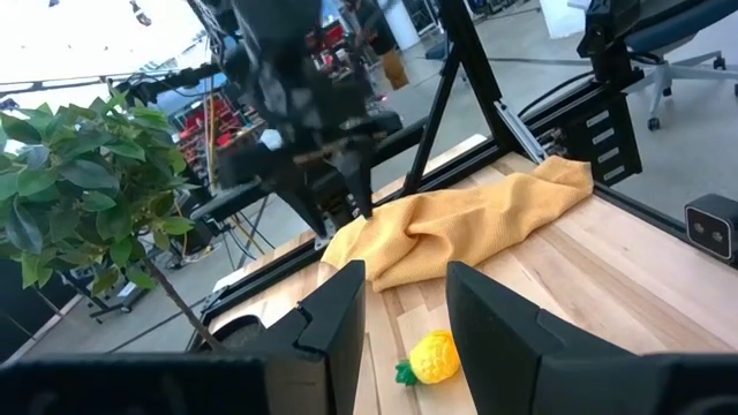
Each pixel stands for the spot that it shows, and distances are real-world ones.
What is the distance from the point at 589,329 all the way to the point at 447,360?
167 mm

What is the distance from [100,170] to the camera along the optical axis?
0.181 m

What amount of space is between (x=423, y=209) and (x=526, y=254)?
0.193 m

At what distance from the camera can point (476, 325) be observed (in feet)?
0.268

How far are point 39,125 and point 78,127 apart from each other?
0.017 meters

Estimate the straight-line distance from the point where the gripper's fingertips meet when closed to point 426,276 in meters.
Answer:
0.513

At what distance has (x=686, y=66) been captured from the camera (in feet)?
7.826

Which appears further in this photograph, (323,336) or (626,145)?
(626,145)

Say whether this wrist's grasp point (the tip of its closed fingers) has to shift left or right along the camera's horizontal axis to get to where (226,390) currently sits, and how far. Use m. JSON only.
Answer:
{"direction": "left", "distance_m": 0.024}

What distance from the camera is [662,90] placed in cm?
237.0

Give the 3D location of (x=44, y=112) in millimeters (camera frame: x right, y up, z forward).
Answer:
(-167, 51, 189)

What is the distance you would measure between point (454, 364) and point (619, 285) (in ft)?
0.753

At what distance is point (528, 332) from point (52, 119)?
0.764 ft

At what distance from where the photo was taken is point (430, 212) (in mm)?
675

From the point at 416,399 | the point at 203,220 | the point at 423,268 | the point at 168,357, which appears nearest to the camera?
the point at 168,357

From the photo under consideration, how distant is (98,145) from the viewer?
18.4 cm

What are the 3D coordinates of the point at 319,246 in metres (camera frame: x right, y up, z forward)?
(-0.119, -0.079, 0.861)

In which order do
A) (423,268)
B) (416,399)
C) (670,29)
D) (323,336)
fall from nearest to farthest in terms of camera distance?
1. (323,336)
2. (416,399)
3. (423,268)
4. (670,29)

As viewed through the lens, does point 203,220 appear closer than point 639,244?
No

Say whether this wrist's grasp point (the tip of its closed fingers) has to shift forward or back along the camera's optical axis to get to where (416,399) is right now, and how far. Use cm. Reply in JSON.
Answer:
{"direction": "forward", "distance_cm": 34.0}

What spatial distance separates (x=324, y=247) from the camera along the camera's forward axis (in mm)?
849

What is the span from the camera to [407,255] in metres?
0.646

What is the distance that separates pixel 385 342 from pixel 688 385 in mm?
545

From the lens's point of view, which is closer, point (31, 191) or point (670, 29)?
point (31, 191)

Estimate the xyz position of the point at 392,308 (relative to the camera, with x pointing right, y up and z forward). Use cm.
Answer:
(3.4, -15.7, 60.8)

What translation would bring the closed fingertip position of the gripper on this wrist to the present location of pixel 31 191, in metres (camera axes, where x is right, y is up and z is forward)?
(-0.170, 0.028, 0.064)

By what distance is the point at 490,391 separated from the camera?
7.8cm
